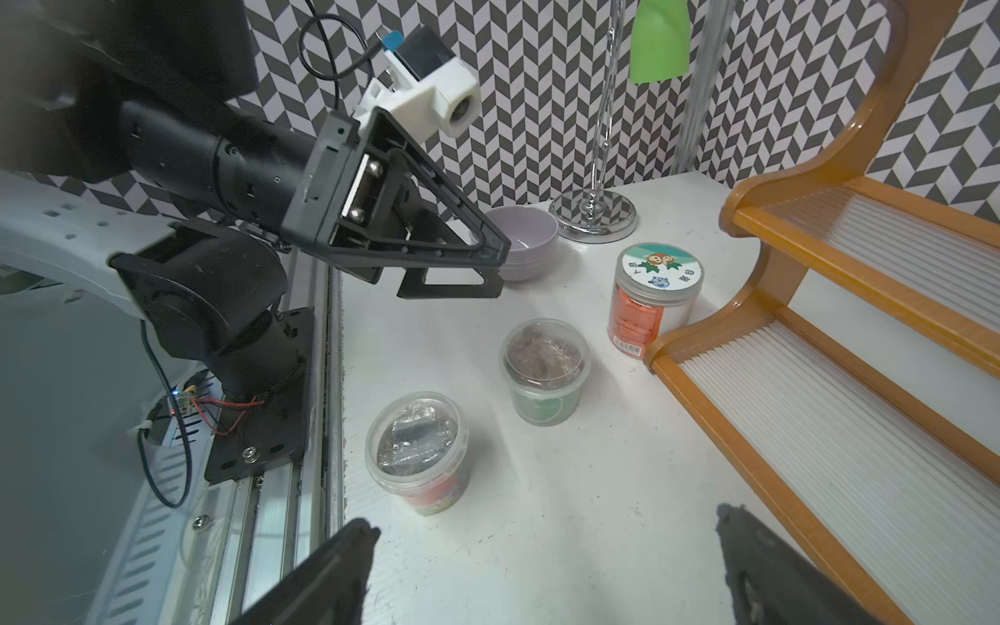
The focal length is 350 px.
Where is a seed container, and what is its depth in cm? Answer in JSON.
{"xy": [544, 373], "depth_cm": 28.4}
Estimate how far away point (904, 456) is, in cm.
28.7
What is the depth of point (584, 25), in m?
0.55
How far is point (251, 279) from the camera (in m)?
0.28
